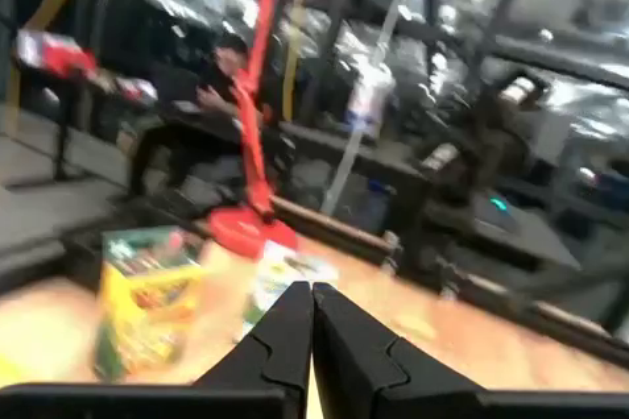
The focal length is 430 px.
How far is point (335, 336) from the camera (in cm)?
7.8
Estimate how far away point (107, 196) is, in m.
2.47
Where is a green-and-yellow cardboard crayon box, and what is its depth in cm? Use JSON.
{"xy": [150, 276], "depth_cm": 31.4}
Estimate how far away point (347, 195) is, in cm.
112.5
